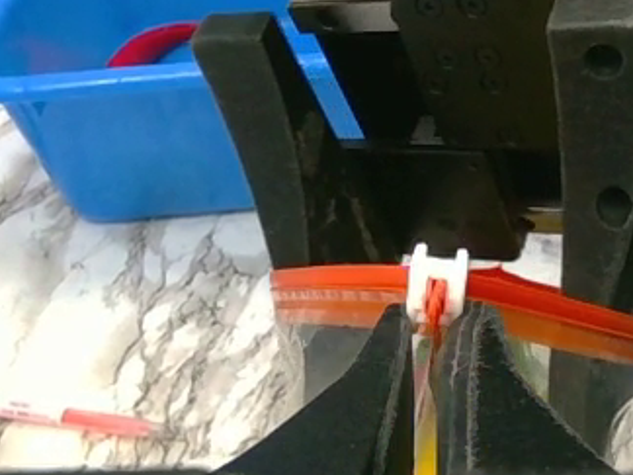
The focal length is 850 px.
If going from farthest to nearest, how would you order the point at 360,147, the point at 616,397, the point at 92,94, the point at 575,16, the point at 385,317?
the point at 92,94, the point at 360,147, the point at 616,397, the point at 575,16, the point at 385,317

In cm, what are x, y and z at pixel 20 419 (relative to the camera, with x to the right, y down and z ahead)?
(-14.9, 9.4, 47.6)

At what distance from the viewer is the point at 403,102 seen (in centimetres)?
22.5

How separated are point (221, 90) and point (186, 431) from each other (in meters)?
0.29

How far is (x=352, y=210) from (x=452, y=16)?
0.211 ft

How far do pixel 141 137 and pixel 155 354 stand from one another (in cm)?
12.6

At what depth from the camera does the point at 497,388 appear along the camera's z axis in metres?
0.10

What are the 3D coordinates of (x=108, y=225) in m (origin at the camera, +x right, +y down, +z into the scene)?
(-0.131, -0.008, 0.585)

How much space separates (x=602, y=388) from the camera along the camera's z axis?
0.20 meters

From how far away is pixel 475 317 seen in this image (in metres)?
0.13

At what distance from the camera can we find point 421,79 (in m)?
0.20

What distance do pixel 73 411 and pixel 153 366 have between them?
4.6 cm

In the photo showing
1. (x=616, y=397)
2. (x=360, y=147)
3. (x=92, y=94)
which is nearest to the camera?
(x=616, y=397)

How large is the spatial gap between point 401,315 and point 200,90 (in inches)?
14.71

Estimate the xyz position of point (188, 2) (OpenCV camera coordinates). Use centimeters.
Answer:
(-10.5, -20.1, 75.2)

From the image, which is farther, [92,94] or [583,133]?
[92,94]

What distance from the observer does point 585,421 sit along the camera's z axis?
187 millimetres

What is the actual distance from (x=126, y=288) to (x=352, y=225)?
336 millimetres

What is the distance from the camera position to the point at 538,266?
1.611 ft

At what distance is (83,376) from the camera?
0.49 meters

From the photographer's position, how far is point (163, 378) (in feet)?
1.59

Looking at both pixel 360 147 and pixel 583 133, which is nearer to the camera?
pixel 583 133
